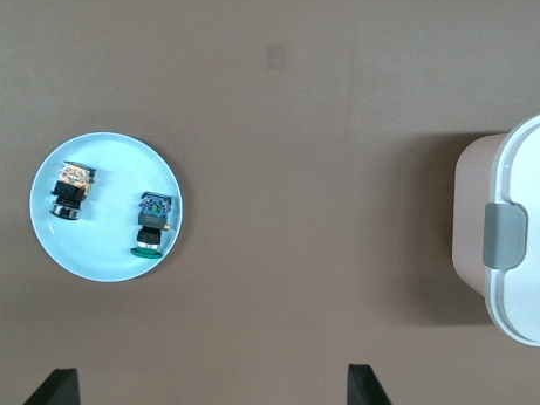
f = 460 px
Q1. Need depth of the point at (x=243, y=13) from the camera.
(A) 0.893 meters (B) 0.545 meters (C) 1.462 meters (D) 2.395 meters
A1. B

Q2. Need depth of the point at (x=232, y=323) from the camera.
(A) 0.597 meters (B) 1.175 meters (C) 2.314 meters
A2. A

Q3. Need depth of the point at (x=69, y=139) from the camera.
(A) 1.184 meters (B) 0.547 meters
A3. B

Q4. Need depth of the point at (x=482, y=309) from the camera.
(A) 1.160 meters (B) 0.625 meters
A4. B

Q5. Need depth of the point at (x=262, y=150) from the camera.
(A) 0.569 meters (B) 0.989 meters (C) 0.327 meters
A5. A

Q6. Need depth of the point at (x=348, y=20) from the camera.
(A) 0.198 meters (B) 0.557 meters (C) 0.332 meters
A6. B

